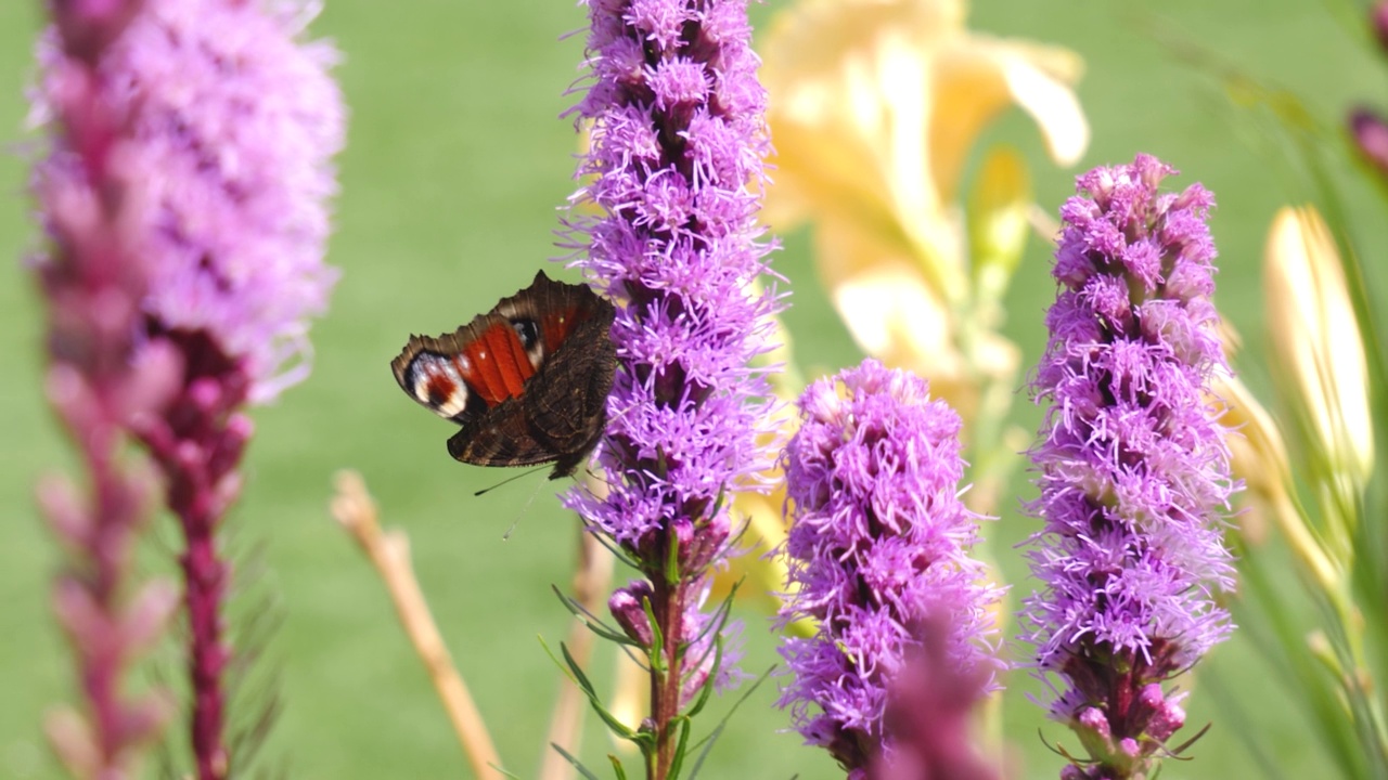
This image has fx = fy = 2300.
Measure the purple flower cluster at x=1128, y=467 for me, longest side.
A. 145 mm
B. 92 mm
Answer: B.
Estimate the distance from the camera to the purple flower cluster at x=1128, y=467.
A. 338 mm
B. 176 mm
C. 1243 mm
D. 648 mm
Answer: A.
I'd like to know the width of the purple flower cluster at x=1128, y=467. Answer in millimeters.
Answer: 28 mm
